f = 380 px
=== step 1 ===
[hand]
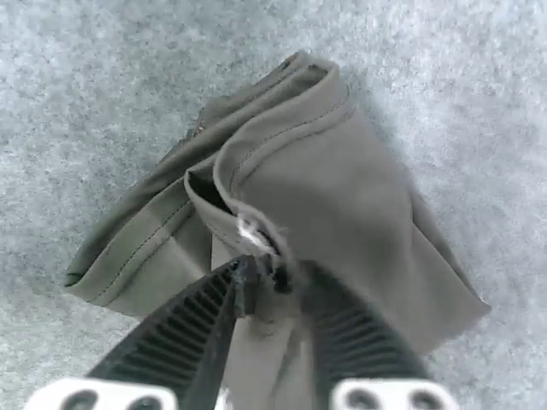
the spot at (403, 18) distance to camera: 183 millimeters
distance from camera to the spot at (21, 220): 196 millimeters
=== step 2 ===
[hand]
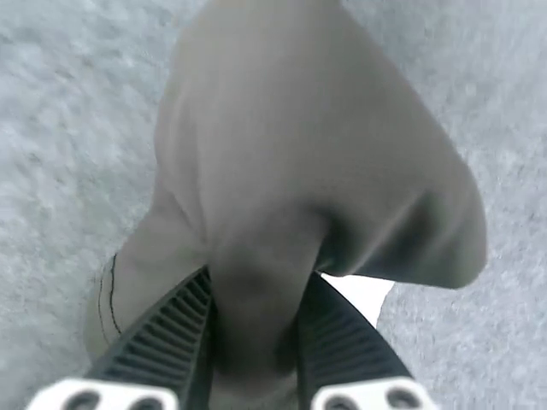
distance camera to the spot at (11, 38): 217 millimeters
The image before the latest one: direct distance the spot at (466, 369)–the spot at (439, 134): 149 millimeters
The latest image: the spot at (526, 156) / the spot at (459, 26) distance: 116 millimeters
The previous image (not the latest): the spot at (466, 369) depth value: 242 millimeters
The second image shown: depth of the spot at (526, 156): 306 millimeters
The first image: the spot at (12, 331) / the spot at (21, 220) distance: 67 millimeters
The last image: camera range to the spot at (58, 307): 246 millimeters
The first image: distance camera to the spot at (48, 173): 190 millimeters
